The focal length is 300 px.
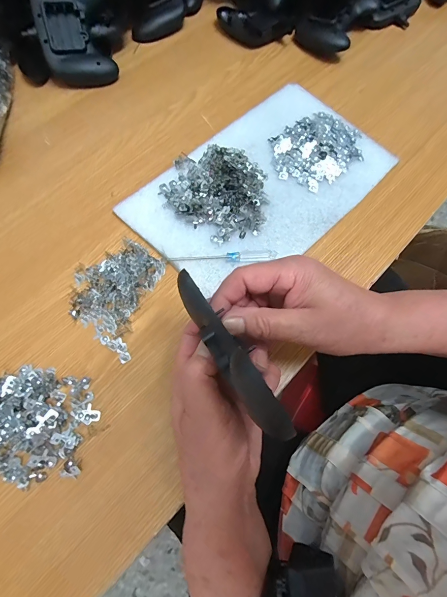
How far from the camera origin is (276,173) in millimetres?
376

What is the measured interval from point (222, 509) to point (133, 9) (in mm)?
627

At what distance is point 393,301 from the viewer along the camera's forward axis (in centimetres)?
23.4

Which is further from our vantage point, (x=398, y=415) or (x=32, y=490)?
(x=398, y=415)

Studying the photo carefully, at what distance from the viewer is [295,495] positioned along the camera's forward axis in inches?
13.02

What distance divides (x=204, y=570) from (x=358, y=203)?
1.252ft

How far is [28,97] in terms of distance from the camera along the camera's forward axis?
0.410 m

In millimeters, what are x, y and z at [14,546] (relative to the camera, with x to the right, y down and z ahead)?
(-171, 203, 248)

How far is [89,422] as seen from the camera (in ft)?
0.916

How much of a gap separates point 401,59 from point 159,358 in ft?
1.930

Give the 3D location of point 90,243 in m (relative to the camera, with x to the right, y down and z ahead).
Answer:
(-0.151, -0.062, 0.344)

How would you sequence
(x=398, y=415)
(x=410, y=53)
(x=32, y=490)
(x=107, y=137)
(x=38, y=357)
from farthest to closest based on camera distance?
(x=410, y=53) → (x=107, y=137) → (x=398, y=415) → (x=38, y=357) → (x=32, y=490)

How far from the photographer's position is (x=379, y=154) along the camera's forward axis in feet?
1.285

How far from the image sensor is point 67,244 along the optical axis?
0.344 meters

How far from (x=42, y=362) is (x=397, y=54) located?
2.187 ft

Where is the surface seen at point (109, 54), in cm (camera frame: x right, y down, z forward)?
(-16.3, -35.0, 43.6)

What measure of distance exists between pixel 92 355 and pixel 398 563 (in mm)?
289

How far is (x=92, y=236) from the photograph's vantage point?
34.8 cm

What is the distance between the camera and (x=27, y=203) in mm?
361

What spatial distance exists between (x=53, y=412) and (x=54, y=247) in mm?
178

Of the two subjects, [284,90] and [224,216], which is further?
[284,90]

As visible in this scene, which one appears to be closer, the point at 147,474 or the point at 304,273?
the point at 304,273

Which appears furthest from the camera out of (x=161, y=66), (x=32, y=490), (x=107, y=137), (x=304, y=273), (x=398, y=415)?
(x=161, y=66)
